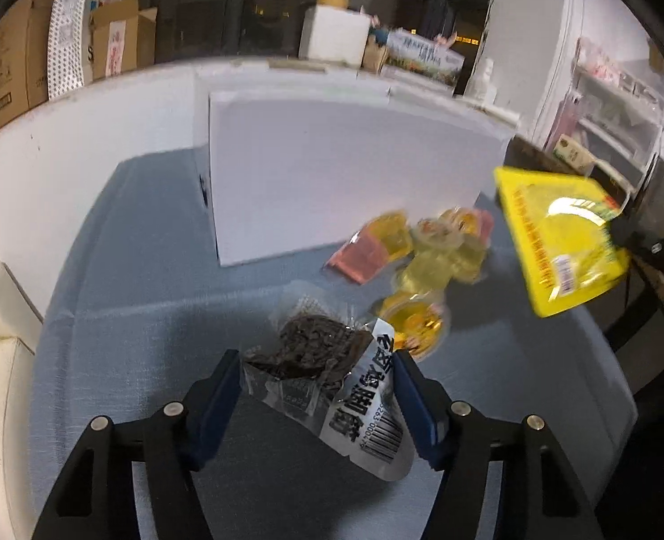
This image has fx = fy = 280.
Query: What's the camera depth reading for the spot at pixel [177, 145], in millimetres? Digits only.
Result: 332
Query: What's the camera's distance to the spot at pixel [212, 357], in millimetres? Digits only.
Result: 138
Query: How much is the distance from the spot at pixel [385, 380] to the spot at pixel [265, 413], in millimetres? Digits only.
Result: 64
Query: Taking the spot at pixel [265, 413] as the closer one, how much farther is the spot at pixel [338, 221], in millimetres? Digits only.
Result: 91
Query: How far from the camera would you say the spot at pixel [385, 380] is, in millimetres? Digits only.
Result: 107
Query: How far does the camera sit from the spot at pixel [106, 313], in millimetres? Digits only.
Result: 137
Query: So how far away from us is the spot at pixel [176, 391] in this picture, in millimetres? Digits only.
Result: 118
